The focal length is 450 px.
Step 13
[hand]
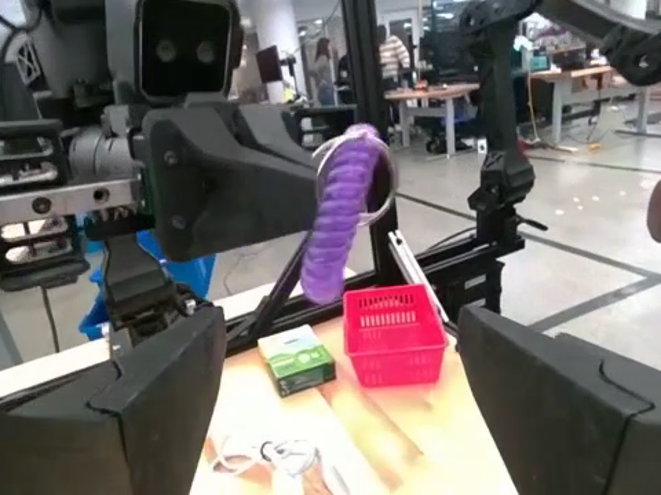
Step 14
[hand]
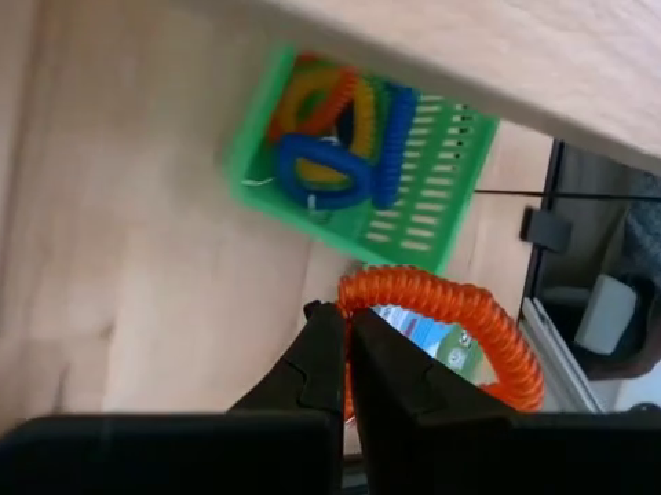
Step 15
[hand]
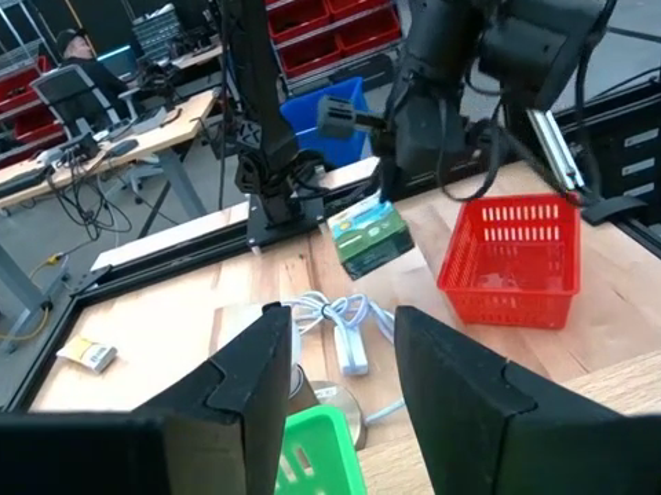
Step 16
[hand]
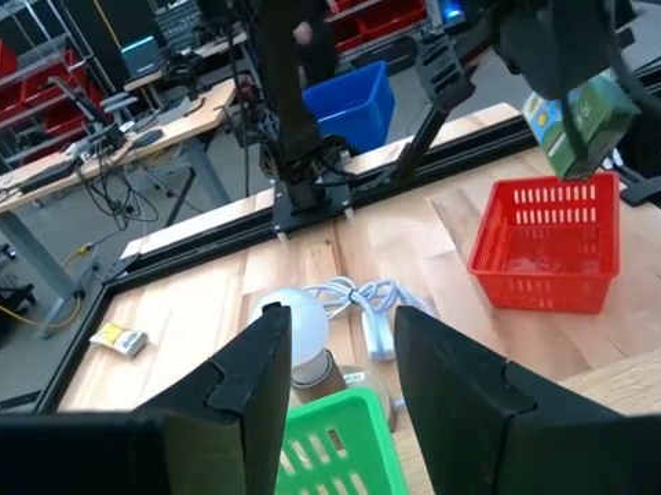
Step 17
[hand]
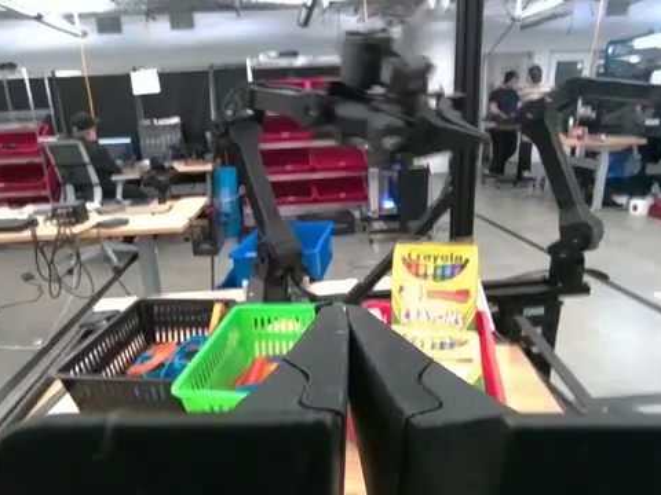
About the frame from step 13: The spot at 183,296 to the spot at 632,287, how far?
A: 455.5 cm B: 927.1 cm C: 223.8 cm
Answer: C
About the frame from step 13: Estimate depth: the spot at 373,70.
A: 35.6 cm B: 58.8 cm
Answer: B
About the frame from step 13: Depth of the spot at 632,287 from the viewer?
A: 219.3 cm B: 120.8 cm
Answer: A
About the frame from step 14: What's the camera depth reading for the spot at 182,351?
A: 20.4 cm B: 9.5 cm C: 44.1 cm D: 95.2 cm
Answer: A
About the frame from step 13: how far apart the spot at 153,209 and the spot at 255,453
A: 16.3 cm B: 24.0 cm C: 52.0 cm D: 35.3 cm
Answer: D
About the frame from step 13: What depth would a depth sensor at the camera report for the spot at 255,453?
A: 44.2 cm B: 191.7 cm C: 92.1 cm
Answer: A
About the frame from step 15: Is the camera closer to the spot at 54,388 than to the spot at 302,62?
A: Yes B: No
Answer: A
